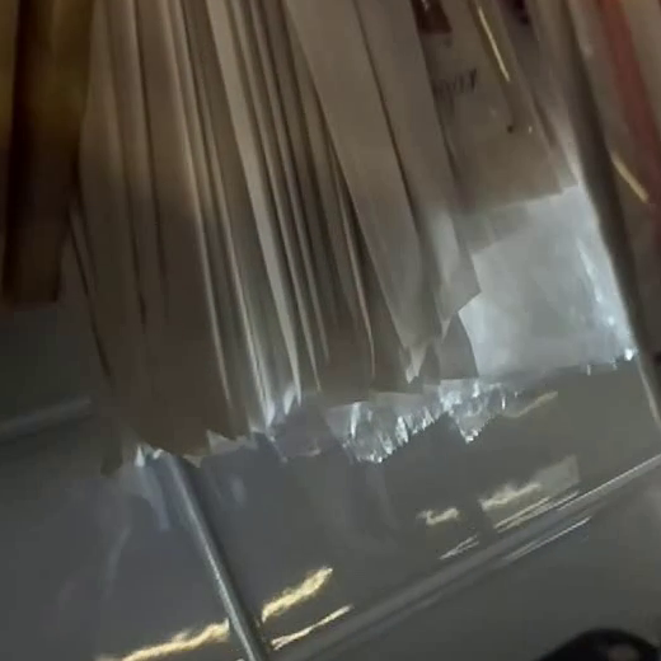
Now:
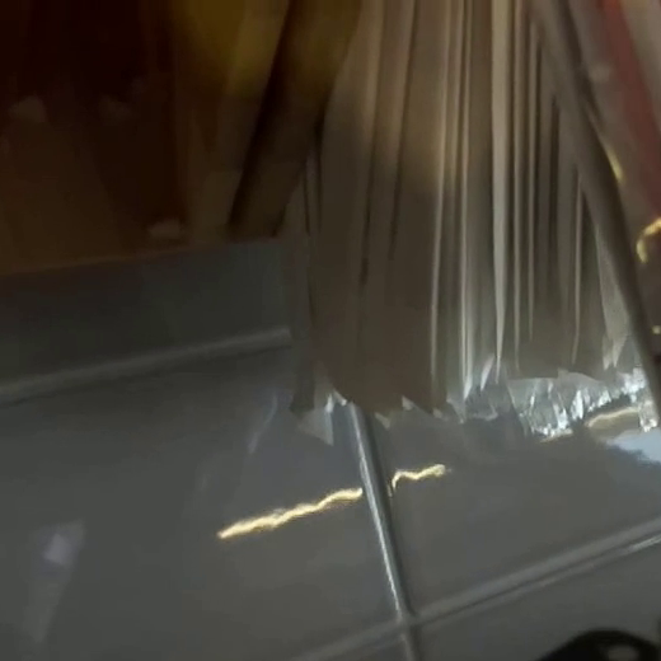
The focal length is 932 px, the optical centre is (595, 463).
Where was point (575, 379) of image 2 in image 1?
[390, 400]
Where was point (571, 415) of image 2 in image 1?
[396, 440]
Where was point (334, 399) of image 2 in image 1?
[144, 451]
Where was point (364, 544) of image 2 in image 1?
[204, 597]
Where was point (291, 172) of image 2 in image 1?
[57, 226]
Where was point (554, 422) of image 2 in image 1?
[380, 449]
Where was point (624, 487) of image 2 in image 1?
[471, 510]
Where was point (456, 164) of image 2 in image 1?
[210, 188]
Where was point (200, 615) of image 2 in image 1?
out of view
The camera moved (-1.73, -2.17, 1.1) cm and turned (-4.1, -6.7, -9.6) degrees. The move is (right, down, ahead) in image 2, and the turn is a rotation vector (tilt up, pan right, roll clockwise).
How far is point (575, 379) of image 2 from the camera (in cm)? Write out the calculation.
Same point in image 1: (390, 400)
Lens distortion: small
Without the rotation = (390, 400) rotated by (4.1, 6.7, 9.6) degrees = (519, 310)
Disparity in y = 310 - 379 = -69 px
Pixels from centre = 310 - 463 = -153 px
Depth = (focal length × move down - pixels from centre × move ahead) / disparity = (932 × (-2.17) - (-153) × 1.1) / (-69) = (-2022.44 - (-168.3)) / (-69) = -1854.14 / (-69) = 26.9 cm
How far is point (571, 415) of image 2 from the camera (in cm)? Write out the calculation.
Same point in image 1: (396, 440)
Lens distortion: small
Without the rotation = (396, 440) rotated by (4.1, 6.7, 9.6) degrees = (518, 351)
Disparity in y = 351 - 415 = -64 px
Pixels from centre = 351 - 463 = -112 px
Depth = (focal length × move down - pixels from centre × move ahead) / disparity = (932 × (-2.17) - (-112) × 1.1) / (-64) = (-2022.44 - (-123.2)) / (-64) = -1899.24 / (-64) = 29.7 cm
